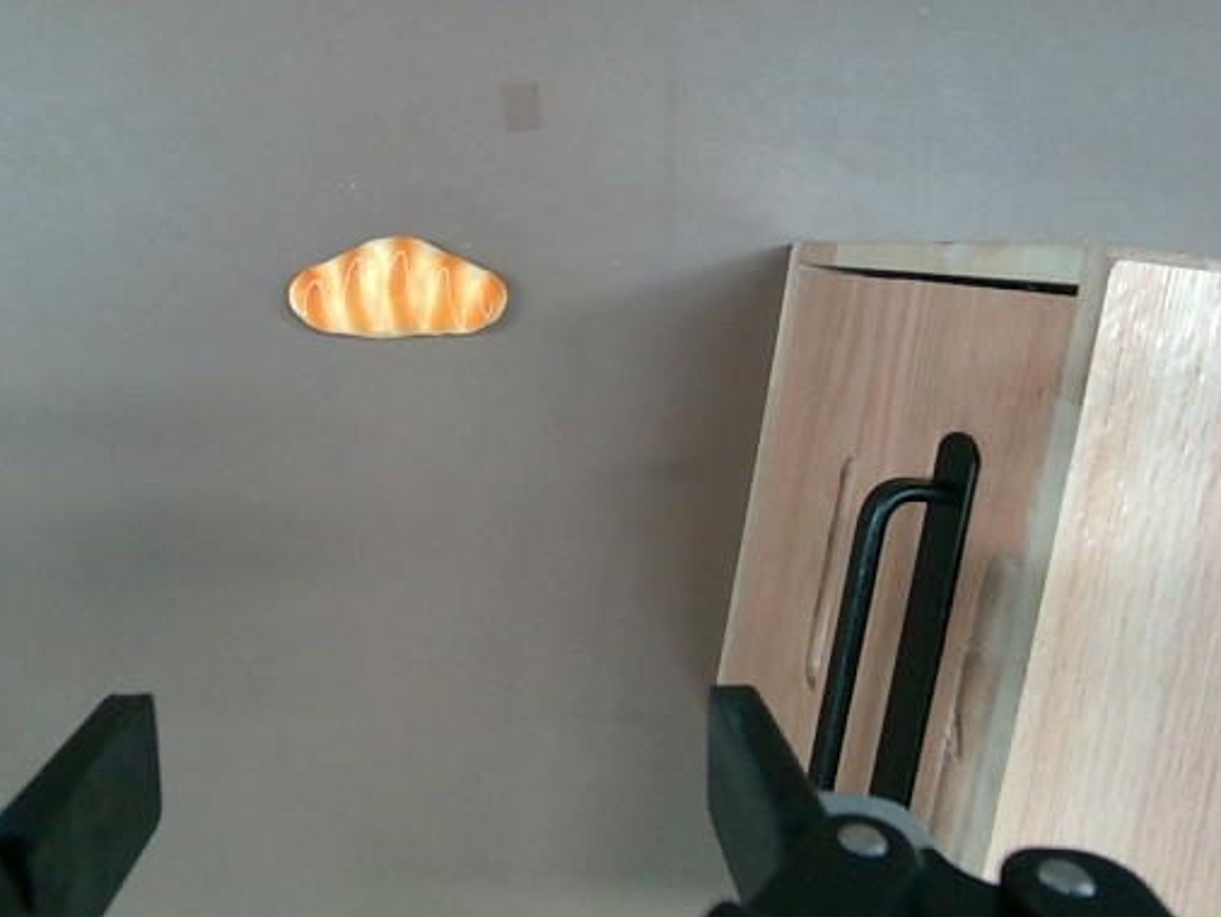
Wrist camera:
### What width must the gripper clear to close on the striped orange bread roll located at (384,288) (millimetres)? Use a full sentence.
Width-wise, the striped orange bread roll located at (384,288) comes in at 61 millimetres.

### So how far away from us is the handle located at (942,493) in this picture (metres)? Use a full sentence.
The distance from the camera to the handle located at (942,493) is 0.354 metres.

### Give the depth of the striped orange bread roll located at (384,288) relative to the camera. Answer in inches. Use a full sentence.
From the lens, the striped orange bread roll located at (384,288) is about 22.6 inches away.

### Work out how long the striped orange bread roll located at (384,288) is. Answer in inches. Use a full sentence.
The real-world length of the striped orange bread roll located at (384,288) comes to approximately 5.3 inches.

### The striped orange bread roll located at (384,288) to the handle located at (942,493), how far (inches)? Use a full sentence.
Going straight from the striped orange bread roll located at (384,288) to the handle located at (942,493) covers 13.3 inches.

